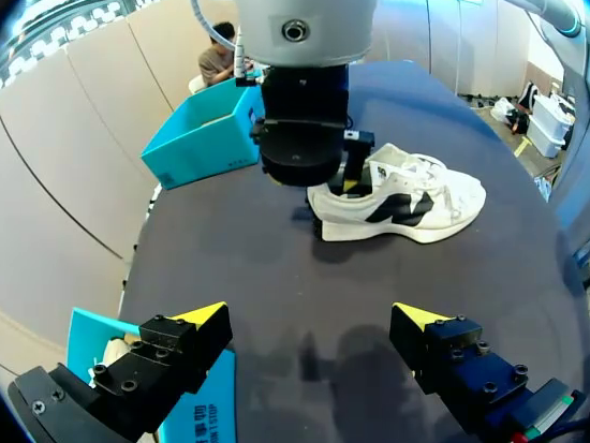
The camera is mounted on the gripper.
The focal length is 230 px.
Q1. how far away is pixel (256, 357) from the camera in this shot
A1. I'd say 0.275 m.

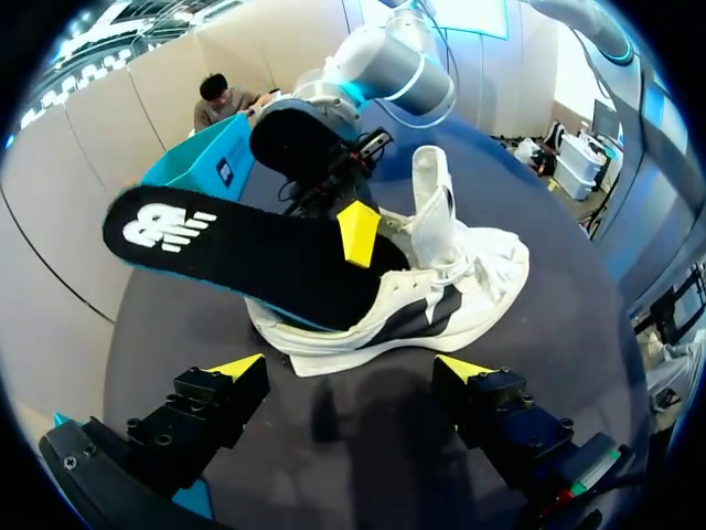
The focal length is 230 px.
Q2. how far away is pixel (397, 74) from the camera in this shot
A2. I'd say 0.217 m.

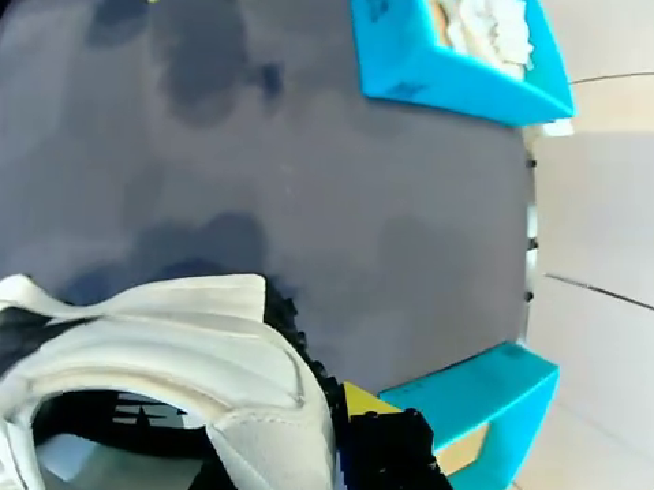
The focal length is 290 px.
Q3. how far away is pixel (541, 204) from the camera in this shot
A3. I'd say 1.375 m.

